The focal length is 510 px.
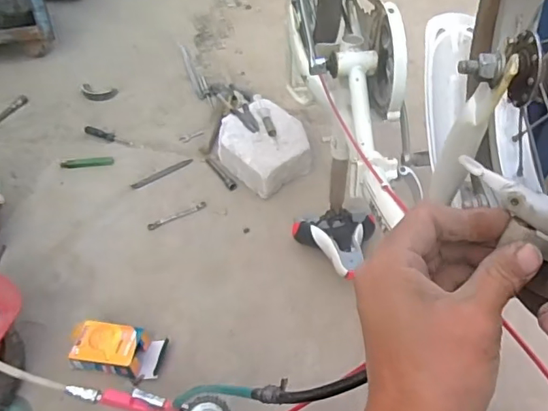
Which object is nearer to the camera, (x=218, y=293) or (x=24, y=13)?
(x=218, y=293)

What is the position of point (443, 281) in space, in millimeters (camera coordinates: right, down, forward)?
(106, 47, 308)

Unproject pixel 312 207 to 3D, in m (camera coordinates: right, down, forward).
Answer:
(0.093, 0.004, 1.183)

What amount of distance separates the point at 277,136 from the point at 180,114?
1.199ft

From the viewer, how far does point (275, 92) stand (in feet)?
5.058

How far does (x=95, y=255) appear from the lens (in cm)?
110.0

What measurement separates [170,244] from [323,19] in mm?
581

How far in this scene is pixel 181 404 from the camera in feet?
2.473

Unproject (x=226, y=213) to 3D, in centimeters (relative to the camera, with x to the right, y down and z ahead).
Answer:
(-10.8, 1.9, 120.1)

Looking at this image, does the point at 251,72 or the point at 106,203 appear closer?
the point at 106,203

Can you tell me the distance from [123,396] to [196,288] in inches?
12.80

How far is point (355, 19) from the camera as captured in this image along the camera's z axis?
1032 millimetres

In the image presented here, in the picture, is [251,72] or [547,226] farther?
[251,72]

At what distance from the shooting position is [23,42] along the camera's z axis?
1.580 meters

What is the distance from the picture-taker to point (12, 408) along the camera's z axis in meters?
0.911

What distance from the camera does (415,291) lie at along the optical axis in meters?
0.251

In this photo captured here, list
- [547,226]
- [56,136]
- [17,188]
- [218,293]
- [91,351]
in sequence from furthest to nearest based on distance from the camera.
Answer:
[56,136], [17,188], [218,293], [91,351], [547,226]

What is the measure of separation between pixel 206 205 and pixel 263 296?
0.275m

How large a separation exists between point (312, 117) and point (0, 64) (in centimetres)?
92.6

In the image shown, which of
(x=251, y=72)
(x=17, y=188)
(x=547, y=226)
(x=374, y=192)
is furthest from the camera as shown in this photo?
(x=251, y=72)

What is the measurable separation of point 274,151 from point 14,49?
36.38 inches

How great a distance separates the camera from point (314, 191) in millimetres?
1232

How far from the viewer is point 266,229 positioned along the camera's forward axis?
1.168 m
